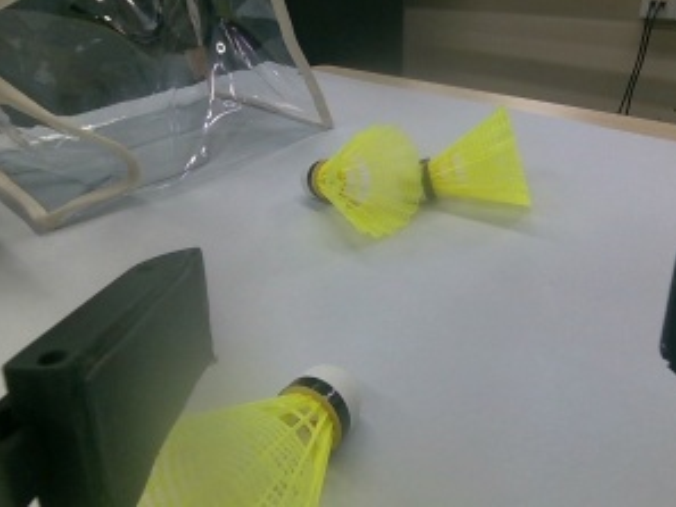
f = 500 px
Scanning the photo from its right edge to its left, does the centre come after or before the bag @ [105, 35]? Return JSON.
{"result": "before"}
If the left half of the photo were blacked out, could you still see the bag @ [105, 35]? Return JSON.
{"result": "no"}
